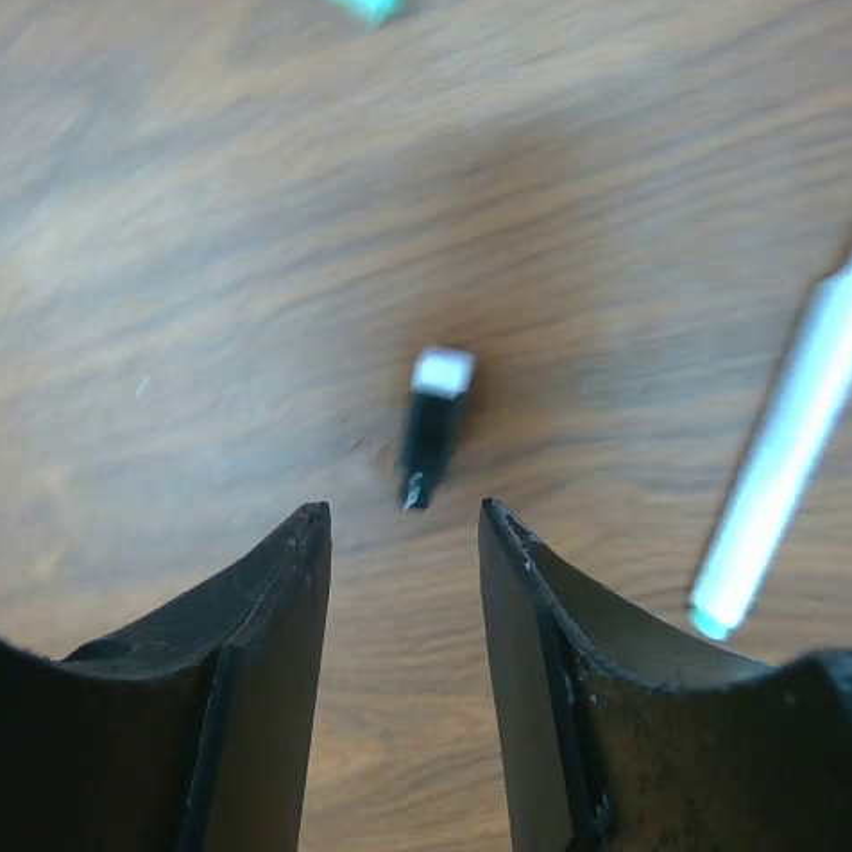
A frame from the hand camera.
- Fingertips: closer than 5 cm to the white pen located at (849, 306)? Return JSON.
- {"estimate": false}
